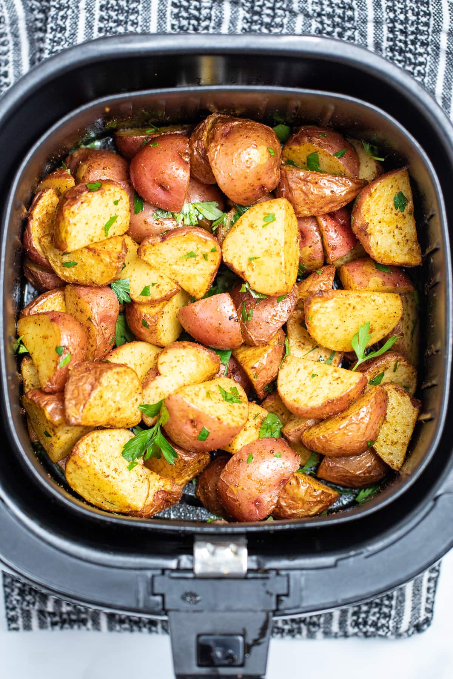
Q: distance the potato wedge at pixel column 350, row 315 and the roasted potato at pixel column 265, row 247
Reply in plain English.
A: My estimate is 5.9 centimetres.
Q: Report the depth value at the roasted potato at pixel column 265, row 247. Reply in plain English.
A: 39.3 centimetres or so.
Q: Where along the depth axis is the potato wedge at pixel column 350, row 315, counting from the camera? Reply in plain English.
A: The potato wedge at pixel column 350, row 315 sits about 41.0 centimetres away.
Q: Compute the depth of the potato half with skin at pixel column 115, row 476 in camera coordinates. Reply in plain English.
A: About 39.7 centimetres from the camera.
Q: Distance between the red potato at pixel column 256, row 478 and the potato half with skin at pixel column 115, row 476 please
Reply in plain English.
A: The distance is about 7.1 centimetres.
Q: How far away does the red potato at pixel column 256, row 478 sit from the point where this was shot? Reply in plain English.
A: Estimated at 40.0 centimetres.
